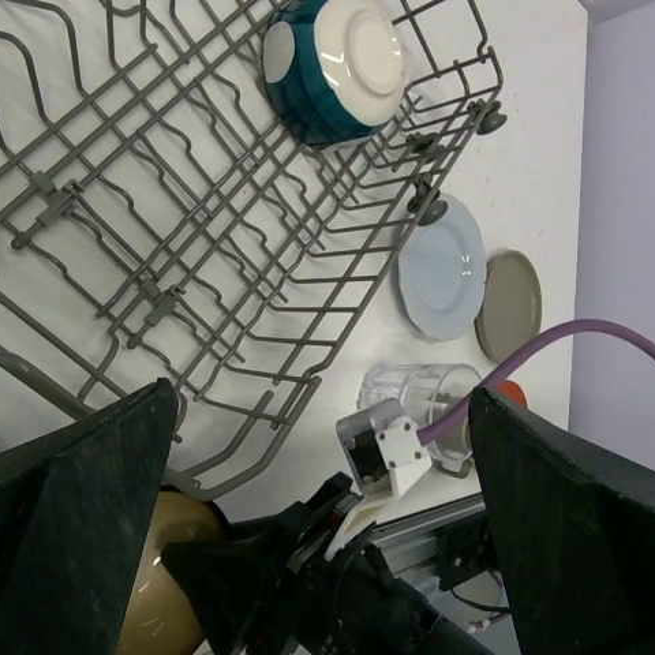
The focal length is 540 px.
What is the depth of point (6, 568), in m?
0.076
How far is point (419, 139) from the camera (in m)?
0.480
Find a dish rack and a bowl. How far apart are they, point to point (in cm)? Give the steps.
Dish rack: at (148, 232), depth ≈ 34.3 cm
Bowl: at (333, 64), depth ≈ 36.0 cm
Difference across the image ≈ 16.7 cm
Depth difference = 36.0 − 34.3 = 1.7 cm
Total distance = √(difference across the image² + depth difference²) = √(16.7² + 1.7²) = 16.8 cm
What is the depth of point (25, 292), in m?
0.297
